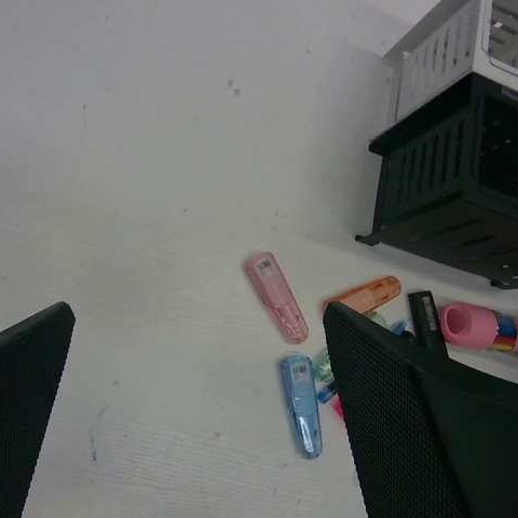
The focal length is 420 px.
the pink highlighter at pixel x=263, y=270 lateral offset (m):
right: 0.051
the orange highlighter at pixel x=364, y=299 lateral offset (m):
right: 0.145
the orange highlighter at pixel x=364, y=299 distance to camera (m):
0.386
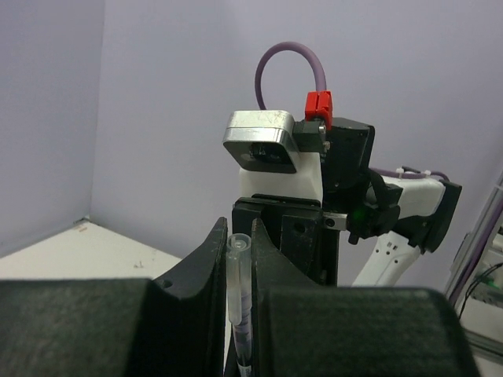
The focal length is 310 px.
the pen distance to camera (m):
0.128
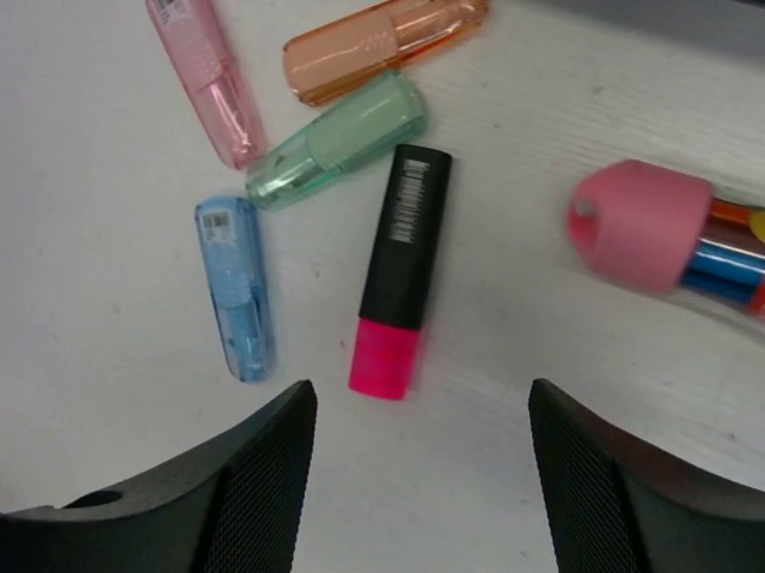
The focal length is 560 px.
the orange highlighter at pixel x=328, y=61 distance to camera (m):
0.219
